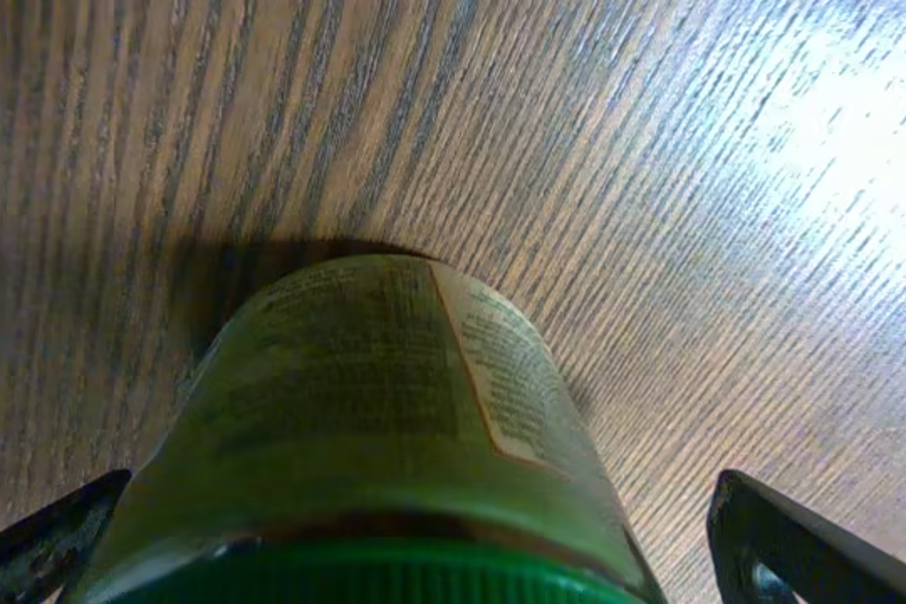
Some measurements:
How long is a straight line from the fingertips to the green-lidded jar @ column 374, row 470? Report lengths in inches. Approximately 1.9 in.
